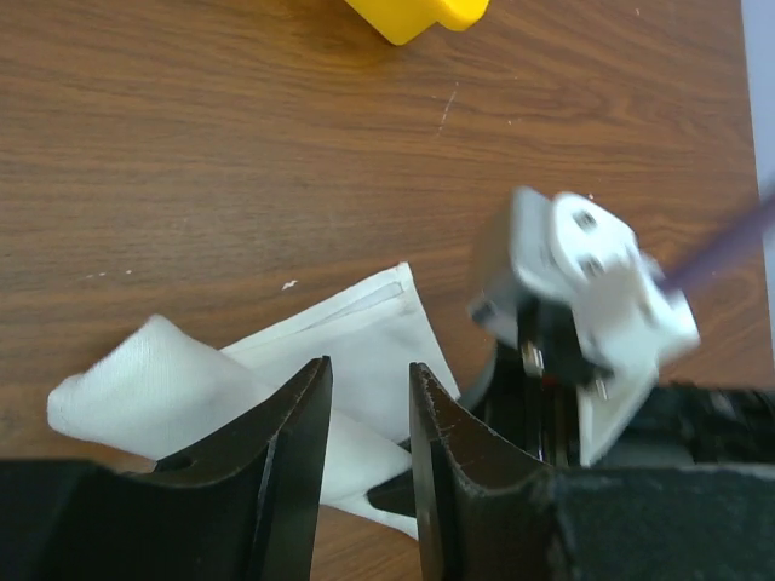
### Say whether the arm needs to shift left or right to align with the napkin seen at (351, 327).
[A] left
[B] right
A

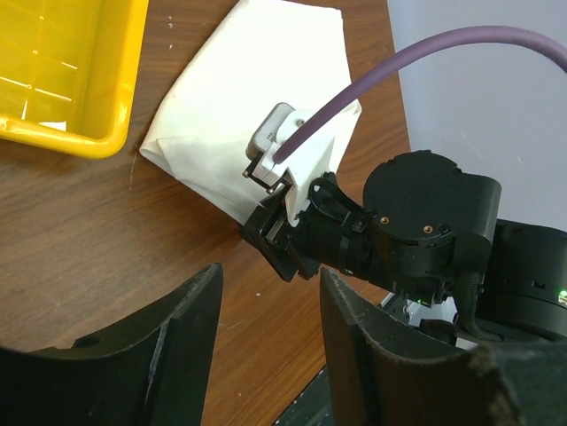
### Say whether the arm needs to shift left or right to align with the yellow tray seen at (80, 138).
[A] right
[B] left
B

